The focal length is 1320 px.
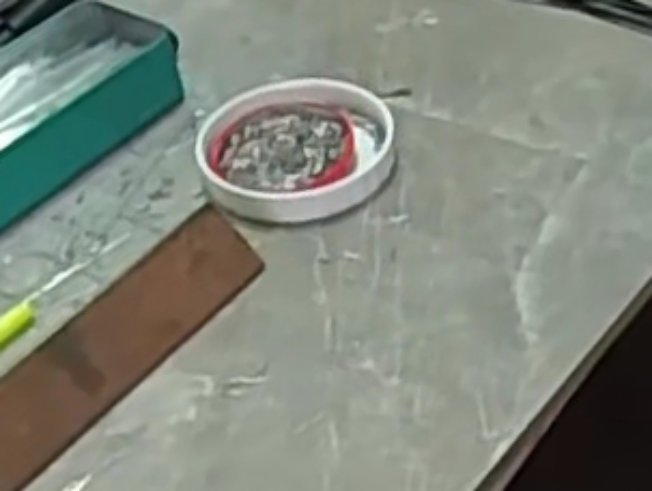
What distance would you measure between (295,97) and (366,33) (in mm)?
86

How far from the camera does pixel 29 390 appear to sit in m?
0.50

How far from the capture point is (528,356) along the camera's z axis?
20.07 inches

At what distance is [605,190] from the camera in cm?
58.0

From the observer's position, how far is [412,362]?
20.18 inches

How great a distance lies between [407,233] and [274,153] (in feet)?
0.28

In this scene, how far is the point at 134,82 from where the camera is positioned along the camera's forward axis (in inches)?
26.09

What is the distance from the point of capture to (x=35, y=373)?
50.5cm

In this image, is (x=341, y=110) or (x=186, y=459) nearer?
(x=186, y=459)

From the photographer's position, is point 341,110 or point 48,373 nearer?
point 48,373

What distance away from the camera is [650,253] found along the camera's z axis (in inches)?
21.48

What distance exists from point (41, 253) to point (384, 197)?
0.502 ft

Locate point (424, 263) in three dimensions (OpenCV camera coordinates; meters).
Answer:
(0.042, 0.008, 0.560)

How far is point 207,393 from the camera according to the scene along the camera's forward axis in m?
0.52

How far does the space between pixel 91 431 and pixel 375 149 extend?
0.649 ft

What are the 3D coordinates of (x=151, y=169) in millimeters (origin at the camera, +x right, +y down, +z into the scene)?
(-81, -35, 635)

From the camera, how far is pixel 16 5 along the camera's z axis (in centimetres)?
75.3

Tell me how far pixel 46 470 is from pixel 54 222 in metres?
0.15

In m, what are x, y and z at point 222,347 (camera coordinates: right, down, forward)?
(-0.041, 0.041, 0.536)

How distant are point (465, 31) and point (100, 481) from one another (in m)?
0.33
